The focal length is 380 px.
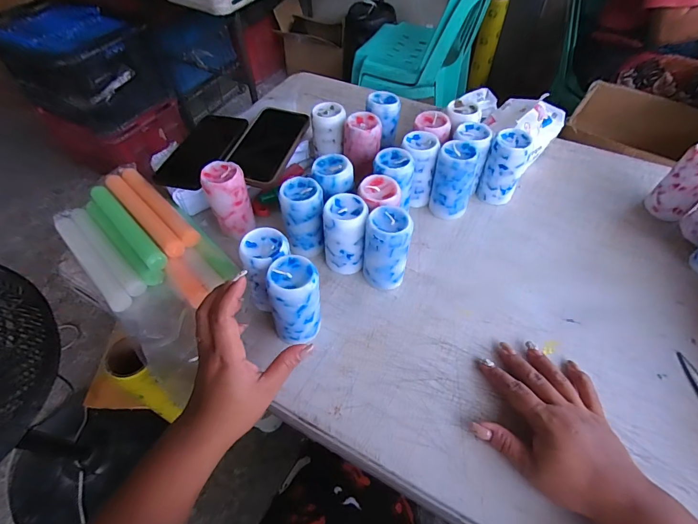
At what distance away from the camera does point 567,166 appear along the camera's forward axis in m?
0.600

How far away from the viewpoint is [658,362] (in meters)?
0.403

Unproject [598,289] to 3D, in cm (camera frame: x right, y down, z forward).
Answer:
(30.5, 3.3, 46.6)

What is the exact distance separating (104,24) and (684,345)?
5.687 ft

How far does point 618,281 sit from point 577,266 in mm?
47

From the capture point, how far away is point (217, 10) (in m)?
1.090

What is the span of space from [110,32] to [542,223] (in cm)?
146.8

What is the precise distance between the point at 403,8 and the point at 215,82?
1056mm

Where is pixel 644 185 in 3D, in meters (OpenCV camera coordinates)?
(0.446, -0.115, 0.574)

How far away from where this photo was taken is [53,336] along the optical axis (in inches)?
24.22

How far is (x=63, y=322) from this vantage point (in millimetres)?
1287

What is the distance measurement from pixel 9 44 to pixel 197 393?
156.2cm

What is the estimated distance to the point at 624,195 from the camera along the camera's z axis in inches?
22.28

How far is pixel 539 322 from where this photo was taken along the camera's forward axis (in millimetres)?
437

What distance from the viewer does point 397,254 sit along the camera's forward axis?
416 millimetres

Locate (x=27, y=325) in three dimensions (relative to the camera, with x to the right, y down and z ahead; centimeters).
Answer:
(-46.2, 9.1, 54.8)

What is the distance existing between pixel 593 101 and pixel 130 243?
125.3 cm

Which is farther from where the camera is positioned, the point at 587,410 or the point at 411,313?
the point at 411,313

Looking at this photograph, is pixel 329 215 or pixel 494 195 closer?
pixel 329 215

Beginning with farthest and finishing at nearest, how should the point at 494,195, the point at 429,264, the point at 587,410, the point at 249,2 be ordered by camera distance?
the point at 249,2 → the point at 494,195 → the point at 429,264 → the point at 587,410

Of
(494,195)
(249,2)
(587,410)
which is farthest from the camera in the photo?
(249,2)

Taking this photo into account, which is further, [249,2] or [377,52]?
[377,52]

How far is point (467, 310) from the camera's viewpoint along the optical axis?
44.5 centimetres
